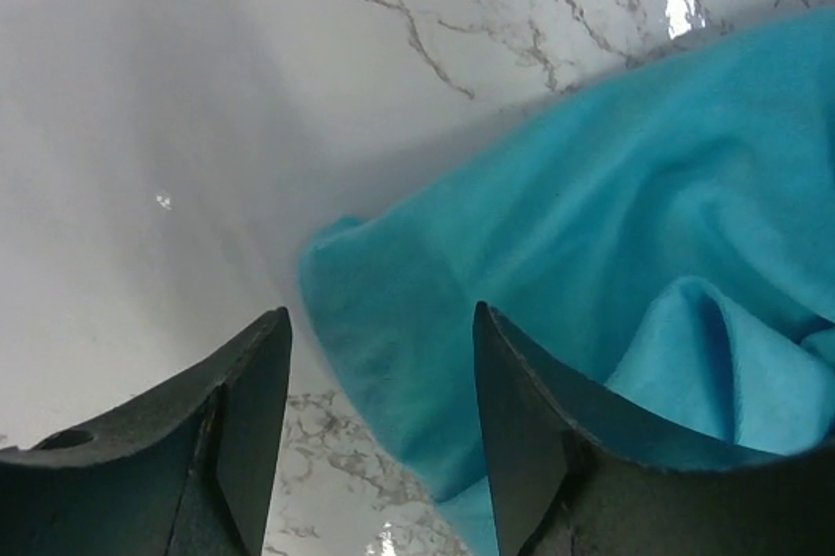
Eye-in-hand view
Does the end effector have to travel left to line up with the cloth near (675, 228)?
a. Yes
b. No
b
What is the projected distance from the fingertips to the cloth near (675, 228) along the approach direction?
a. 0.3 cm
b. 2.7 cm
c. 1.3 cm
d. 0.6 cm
b
